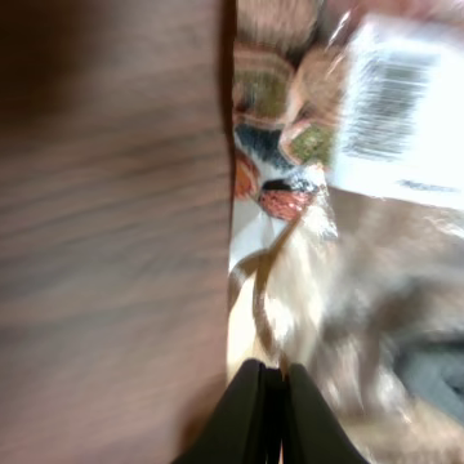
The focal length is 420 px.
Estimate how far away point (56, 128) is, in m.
0.091
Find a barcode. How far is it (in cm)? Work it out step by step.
Location: (386, 89)
Opposite edges: (369, 158), (396, 51)
Size in pixels = √((396 - 369)² + (158 - 51)²) = 110 px
True size ≈ 3.1 cm
Depth = focal length · true size / size in pixels = 420 · 3.1 / 110 = 11.8 cm
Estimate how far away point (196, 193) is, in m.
0.114
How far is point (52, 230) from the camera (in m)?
0.102
